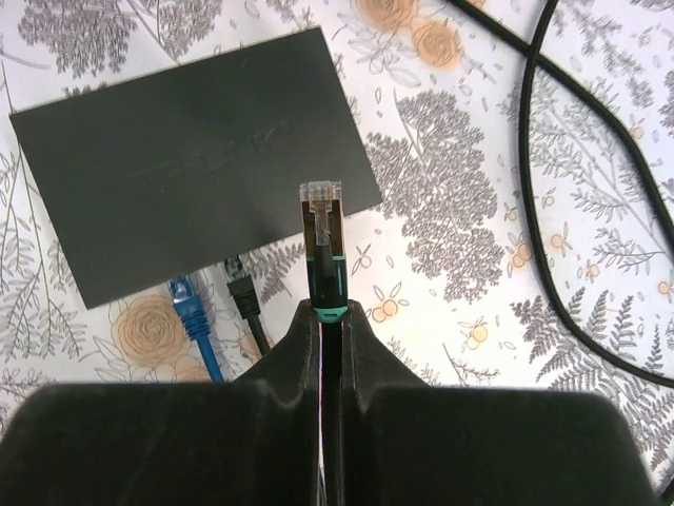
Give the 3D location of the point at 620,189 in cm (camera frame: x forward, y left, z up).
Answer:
(27.6, -19.1, 4.6)

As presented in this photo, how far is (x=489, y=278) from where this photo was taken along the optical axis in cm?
26.0

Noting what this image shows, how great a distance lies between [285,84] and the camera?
214mm

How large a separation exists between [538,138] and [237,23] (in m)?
0.199

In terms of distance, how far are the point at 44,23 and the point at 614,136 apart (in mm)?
350

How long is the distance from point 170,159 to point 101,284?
0.069m

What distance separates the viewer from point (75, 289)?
220 millimetres

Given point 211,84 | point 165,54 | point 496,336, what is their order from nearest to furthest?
1. point 211,84
2. point 165,54
3. point 496,336

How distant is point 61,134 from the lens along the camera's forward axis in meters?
0.197

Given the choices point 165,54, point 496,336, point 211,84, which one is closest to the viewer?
point 211,84

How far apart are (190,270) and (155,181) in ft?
0.153

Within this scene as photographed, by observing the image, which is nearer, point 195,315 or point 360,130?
point 195,315

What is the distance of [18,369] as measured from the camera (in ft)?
0.707

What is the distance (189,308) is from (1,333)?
100mm

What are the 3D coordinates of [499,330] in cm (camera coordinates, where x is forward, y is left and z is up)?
(26.1, -10.3, -4.6)

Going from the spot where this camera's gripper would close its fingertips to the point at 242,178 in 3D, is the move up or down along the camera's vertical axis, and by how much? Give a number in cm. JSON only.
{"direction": "up", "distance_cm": 5.9}

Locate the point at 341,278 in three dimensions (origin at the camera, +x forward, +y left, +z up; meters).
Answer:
(0.126, -0.001, -0.006)

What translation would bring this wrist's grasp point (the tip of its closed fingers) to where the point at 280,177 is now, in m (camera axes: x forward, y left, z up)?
(0.064, 0.028, 0.060)

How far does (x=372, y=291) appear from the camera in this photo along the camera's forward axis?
247 mm

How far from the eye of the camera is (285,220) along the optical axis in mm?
214

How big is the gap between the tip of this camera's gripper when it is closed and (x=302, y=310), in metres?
0.021

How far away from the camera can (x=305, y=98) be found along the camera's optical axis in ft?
0.707

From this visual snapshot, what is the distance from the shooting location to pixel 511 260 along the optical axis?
263mm

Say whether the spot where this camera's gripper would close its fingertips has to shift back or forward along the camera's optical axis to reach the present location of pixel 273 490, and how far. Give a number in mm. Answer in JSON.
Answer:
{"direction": "back", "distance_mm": 102}

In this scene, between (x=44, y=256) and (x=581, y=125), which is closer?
(x=44, y=256)

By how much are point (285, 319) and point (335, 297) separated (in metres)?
0.119

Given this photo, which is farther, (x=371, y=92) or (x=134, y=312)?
(x=371, y=92)
